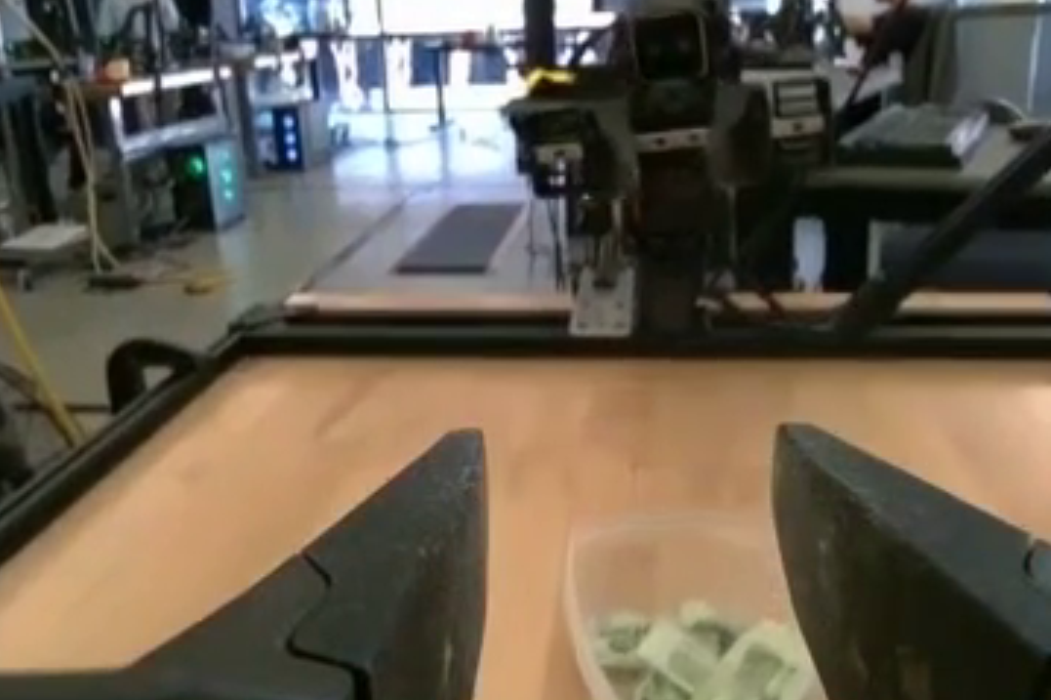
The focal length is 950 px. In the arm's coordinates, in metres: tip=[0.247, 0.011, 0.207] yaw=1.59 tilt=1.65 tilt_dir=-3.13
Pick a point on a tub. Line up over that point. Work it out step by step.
Tub: at (704, 660)
Spot straight below the gripper: below the image
Gap right in the image ≈ 0.049 m
Gap up in the image ≈ 0.229 m
Image right, in the arm's axes = (cos(yaw), sin(yaw)) = (cos(1.59), sin(1.59)) = (-0.019, 1.000)
Image up, in the arm's axes = (-sin(yaw), cos(yaw)) = (-1.000, -0.019)
Move = gap right · image right + gap up · image up = 0.049 · (-0.019, 1.000) + 0.229 · (-1.000, -0.019) = (-0.230, 0.045) m
Goal = tip + move = (0.247, 0.011) + (-0.230, 0.045) = (0.017, 0.056) m
Distance to move = √((-0.230)² + 0.045²) = 0.234 m
Lined up to begin with (within 0.02 m)? 0.234 ≥ 0.02, so no
